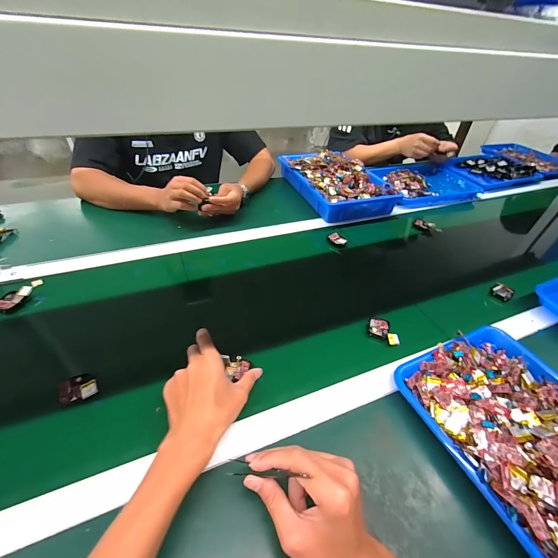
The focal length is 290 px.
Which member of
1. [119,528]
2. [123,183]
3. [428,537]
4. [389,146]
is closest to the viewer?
[119,528]

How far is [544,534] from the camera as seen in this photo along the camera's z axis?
29.4 centimetres

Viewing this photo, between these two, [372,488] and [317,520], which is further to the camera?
[372,488]

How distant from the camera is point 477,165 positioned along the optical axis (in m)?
1.17

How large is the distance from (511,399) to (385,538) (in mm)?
268

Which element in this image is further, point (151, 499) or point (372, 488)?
point (372, 488)

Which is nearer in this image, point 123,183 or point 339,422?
point 339,422

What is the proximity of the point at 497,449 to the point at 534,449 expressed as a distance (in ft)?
0.11

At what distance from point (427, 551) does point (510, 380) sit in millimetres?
257

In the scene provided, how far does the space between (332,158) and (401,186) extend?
0.24 m

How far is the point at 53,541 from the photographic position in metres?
0.29

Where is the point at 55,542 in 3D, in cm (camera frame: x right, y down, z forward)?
(-22.3, 26.3, 29.0)

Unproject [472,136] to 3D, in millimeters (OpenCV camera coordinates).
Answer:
(1316, -972, 1976)

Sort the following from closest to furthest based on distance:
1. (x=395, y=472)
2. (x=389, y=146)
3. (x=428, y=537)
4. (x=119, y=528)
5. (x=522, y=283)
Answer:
(x=119, y=528) → (x=428, y=537) → (x=395, y=472) → (x=522, y=283) → (x=389, y=146)

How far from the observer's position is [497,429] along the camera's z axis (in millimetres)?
376

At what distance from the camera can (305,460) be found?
0.26 metres

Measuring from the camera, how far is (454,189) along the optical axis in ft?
3.29

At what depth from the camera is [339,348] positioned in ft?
1.70

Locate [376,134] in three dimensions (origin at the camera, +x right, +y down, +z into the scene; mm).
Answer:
(383, -567, 1141)

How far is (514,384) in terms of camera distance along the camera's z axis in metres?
0.42

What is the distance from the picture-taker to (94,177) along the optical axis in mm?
732

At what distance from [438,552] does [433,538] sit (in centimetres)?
1.1

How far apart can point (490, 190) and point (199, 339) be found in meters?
1.11
